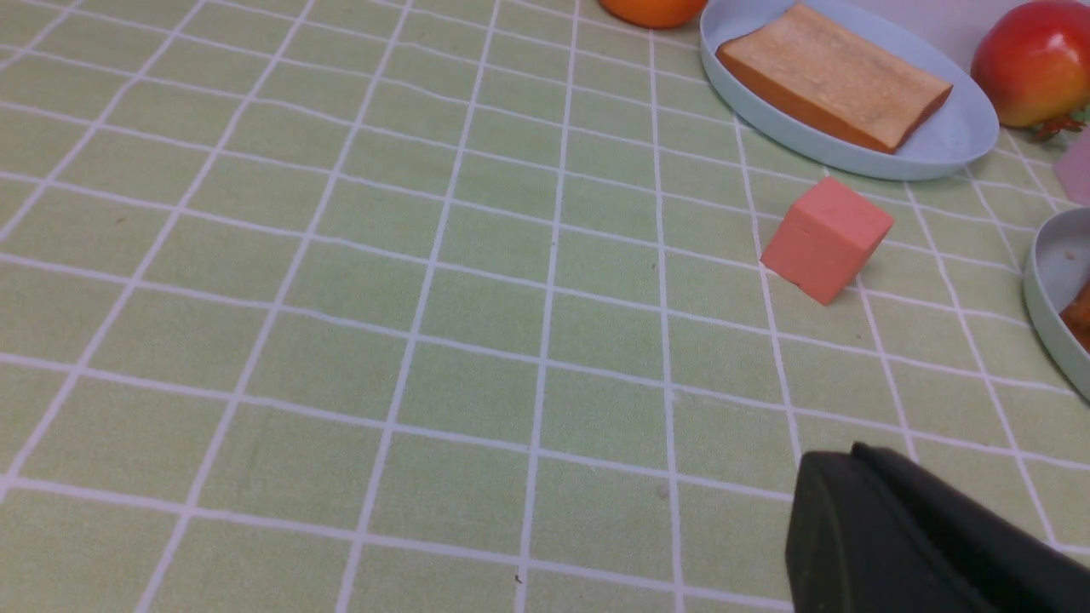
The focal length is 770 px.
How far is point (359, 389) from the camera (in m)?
0.252
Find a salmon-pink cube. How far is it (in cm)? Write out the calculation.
Pixel: (825, 240)
Opposite edges: (795, 283), (857, 193)
Size in the image = √((857 - 795)² + (283 - 193)²) = 109 px
True size ≈ 4.6 cm
Distance from the camera = focal length × true size / size in the image = 770 × 4.6 / 109 = 32.5 cm
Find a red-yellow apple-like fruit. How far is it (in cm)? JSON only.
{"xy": [1037, 62], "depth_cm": 45.4}
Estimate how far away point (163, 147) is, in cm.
30.9
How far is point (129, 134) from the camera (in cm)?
31.0
